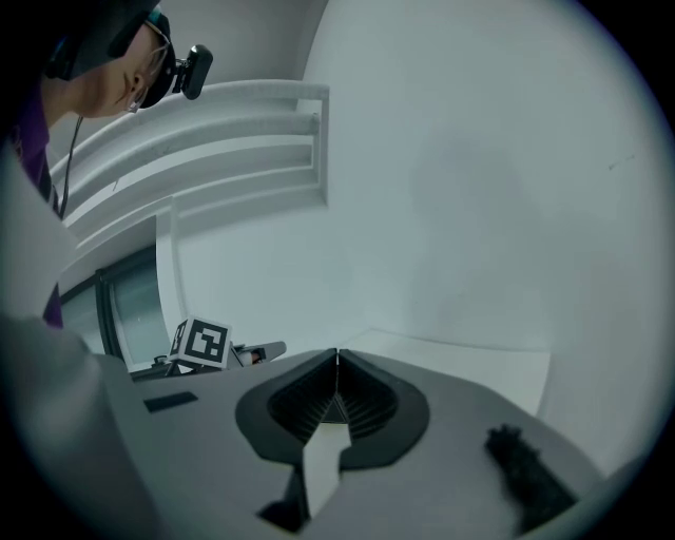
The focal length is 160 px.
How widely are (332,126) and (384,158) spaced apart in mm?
462

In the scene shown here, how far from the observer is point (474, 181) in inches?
10.48

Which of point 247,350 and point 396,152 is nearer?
point 247,350

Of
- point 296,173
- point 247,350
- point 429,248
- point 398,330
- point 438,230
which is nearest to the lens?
point 247,350

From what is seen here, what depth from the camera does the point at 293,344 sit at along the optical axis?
750mm

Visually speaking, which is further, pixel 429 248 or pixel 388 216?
pixel 388 216

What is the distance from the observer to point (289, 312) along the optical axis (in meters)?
0.783

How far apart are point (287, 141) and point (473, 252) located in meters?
1.170

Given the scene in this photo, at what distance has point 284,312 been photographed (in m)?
0.773

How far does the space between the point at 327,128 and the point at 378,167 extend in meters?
0.509

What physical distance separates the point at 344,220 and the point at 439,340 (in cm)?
72.0

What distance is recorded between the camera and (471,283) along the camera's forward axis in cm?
33.9

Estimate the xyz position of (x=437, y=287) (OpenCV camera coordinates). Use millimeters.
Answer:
(303, 56, 444)

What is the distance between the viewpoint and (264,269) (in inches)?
31.05

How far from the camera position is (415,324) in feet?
1.869

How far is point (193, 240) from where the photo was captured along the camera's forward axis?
0.678 m

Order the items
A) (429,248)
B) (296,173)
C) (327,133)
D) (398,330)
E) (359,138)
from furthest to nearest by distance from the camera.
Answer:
(296,173)
(327,133)
(398,330)
(359,138)
(429,248)

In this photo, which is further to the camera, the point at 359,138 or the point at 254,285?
the point at 254,285

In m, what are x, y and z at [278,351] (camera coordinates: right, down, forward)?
(-0.110, 0.152, 0.263)

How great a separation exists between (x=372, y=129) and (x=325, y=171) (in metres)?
0.485

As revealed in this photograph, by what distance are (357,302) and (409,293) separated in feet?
1.338

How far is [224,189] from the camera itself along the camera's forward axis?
31.60 inches

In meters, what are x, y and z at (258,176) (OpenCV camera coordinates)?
(-0.529, -0.613, 0.904)
